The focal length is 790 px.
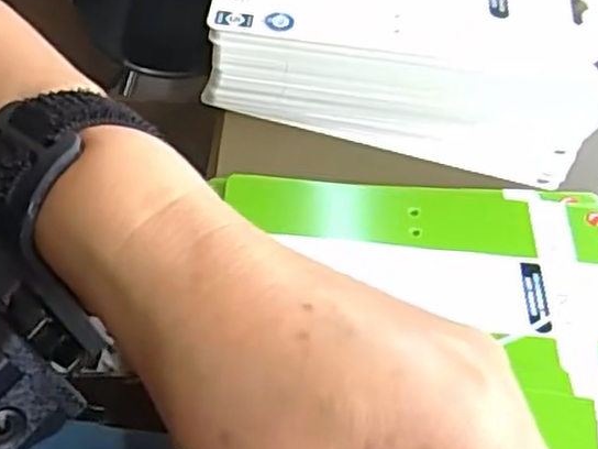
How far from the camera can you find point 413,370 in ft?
0.524

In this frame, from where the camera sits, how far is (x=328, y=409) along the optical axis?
15.4 centimetres

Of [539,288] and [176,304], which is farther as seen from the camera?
[539,288]

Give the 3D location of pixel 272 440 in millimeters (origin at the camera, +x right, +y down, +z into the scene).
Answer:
(-6, 43, 157)

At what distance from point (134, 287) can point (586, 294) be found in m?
0.234

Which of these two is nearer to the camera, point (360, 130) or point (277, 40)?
point (277, 40)

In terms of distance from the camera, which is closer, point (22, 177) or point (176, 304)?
point (176, 304)

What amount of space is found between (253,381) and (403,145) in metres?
0.258

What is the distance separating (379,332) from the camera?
16.3cm

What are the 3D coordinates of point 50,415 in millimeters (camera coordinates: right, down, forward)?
(-65, 50, 200)

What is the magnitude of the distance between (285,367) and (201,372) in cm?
1.8

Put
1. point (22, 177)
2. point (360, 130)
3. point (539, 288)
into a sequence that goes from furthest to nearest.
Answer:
point (360, 130) → point (539, 288) → point (22, 177)

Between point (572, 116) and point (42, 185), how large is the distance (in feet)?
0.888

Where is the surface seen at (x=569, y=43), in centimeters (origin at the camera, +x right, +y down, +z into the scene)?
(12.0, -8.1, 37.0)

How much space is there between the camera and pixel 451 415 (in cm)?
15.7

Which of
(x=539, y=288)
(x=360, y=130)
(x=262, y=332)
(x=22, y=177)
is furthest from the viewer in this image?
(x=360, y=130)

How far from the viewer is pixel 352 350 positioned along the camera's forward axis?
0.159m

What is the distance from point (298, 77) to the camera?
14.71 inches

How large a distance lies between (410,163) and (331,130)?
42 millimetres

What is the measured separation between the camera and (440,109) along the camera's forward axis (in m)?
0.383

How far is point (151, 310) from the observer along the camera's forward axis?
0.543 feet

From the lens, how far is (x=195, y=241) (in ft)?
0.569
